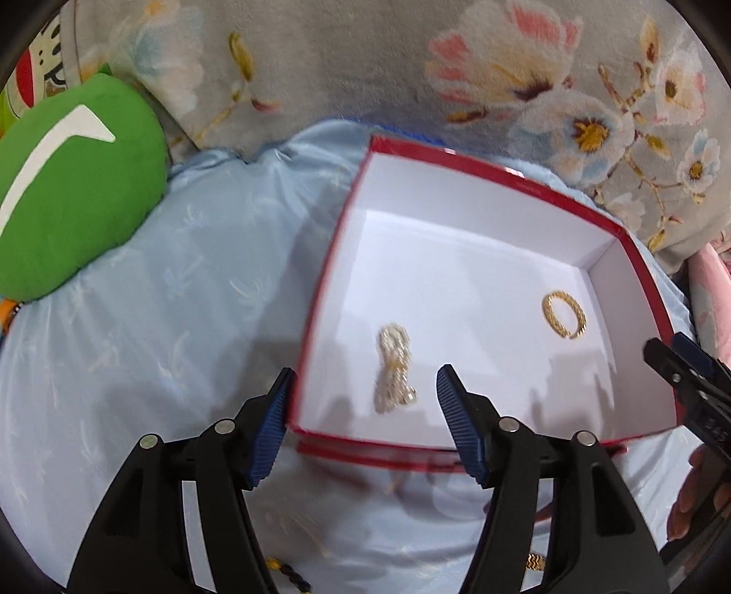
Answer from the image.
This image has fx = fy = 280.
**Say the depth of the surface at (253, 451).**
about 6.6 centimeters

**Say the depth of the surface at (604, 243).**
about 25.1 centimeters

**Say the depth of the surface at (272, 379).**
about 18.4 centimeters

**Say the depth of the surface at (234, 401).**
about 16.8 centimeters

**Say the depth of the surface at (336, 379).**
about 19.0 centimeters

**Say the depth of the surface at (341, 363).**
about 19.7 centimeters

